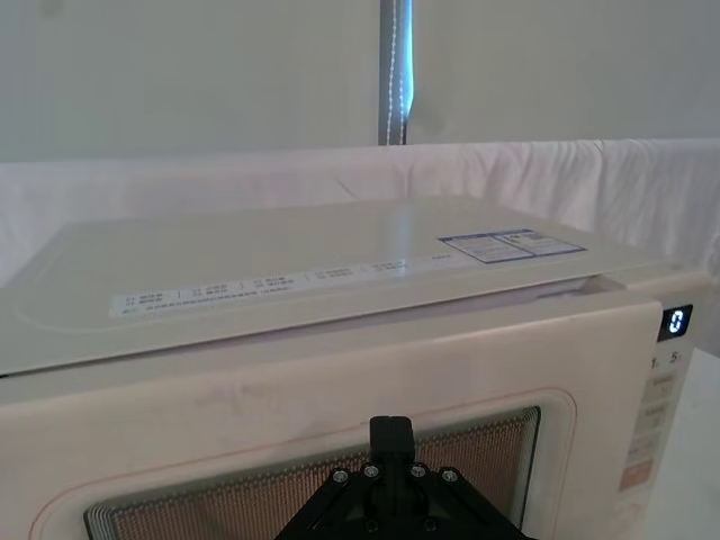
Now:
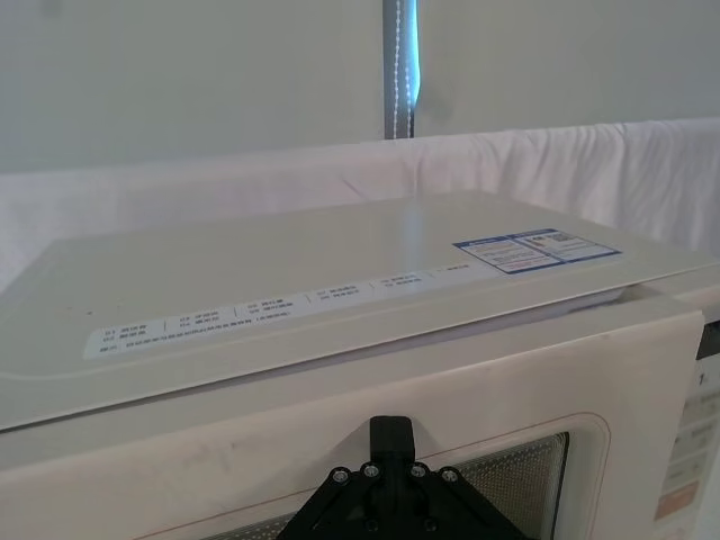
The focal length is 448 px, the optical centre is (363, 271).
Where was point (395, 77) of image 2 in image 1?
[389, 88]
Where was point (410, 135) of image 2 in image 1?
[402, 142]
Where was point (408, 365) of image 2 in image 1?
[395, 328]
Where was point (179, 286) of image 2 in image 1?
[189, 264]
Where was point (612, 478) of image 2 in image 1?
[572, 446]
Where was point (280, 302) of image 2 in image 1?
[282, 279]
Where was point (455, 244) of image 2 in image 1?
[439, 239]
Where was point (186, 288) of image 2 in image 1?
[195, 266]
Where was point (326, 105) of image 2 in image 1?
[323, 111]
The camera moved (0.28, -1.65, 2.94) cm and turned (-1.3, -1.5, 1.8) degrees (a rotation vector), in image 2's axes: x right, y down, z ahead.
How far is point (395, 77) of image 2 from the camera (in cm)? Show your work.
Same point in image 1: (389, 88)
Lens distortion: small
Corrected for the turn = (389, 88) rotated by (1.3, 1.5, -1.8) degrees = (395, 75)
Shift in y = 75 - 77 = -2 px, too small to triangulate
Depth by eye ≈ 76.3 cm
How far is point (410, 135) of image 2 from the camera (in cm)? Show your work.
Same point in image 1: (402, 142)
Lens distortion: small
Corrected for the turn = (402, 142) rotated by (1.3, 1.5, -1.8) degrees = (410, 129)
Shift in y = 129 - 135 = -6 px, too small to triangulate
Depth by eye ≈ 79.3 cm
